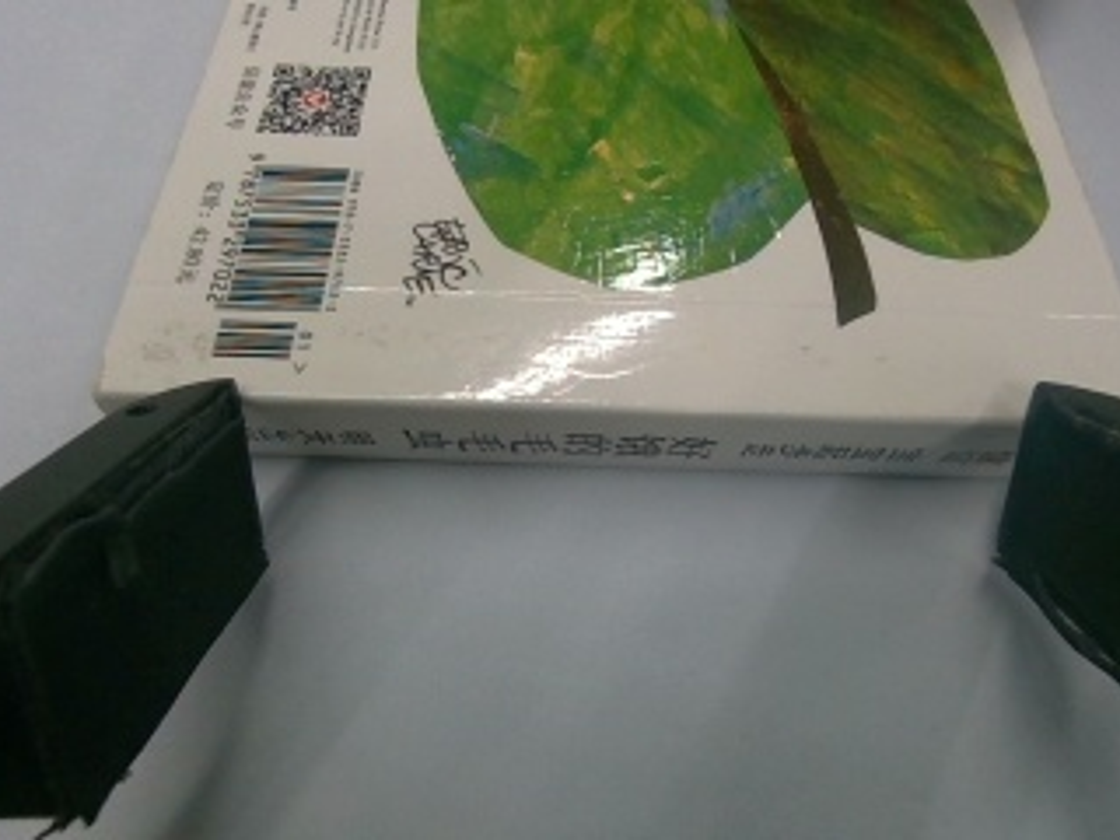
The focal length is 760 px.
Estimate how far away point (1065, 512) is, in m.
0.076
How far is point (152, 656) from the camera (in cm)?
6.6
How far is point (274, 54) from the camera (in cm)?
10.6
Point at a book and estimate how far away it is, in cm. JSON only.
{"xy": [680, 232], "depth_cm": 9.4}
